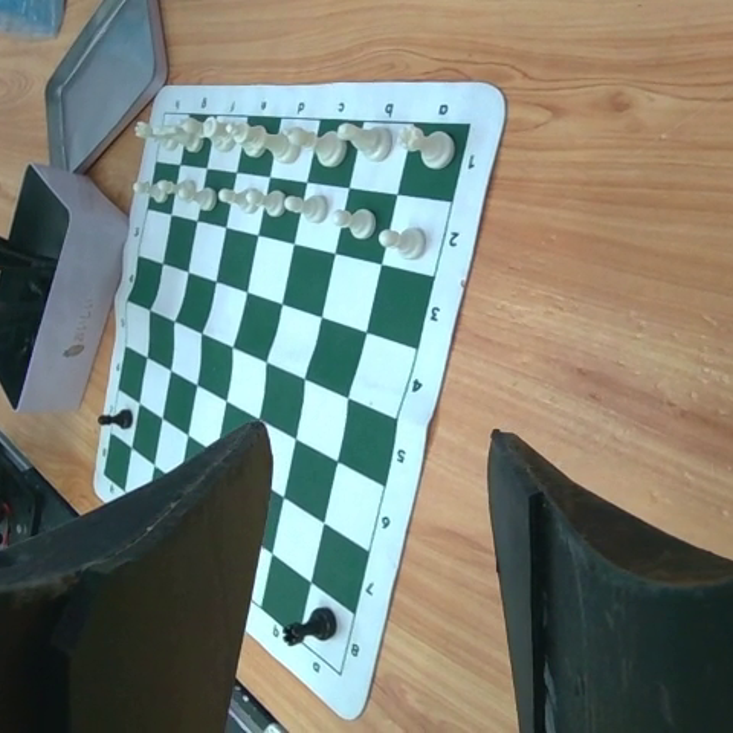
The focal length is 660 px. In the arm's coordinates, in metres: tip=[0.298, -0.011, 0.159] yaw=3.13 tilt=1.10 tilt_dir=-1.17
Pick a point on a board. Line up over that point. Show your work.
Board: pixel (286, 324)
Spot straight below the gripper: (616, 429)
Gap right in the image: about -0.203 m
Gap up in the image: about 0.062 m
Image right, in the arm's axes = (cos(yaw), sin(yaw)) = (cos(3.13), sin(3.13)) = (-1.000, 0.012)
Image up, in the arm's axes = (-sin(yaw), cos(yaw)) = (-0.012, -1.000)
Move = gap right * image right + gap up * image up = -0.203 * (-1.000, 0.012) + 0.062 * (-0.012, -1.000) = (0.202, -0.064) m
Goal = tip + move = (0.298, -0.011) + (0.202, -0.064) = (0.500, -0.075) m
Distance to move = sqrt(0.202^2 + (-0.064)^2) = 0.212 m
Lined up already (within 0.02 m)? 0.212 >= 0.02, so no
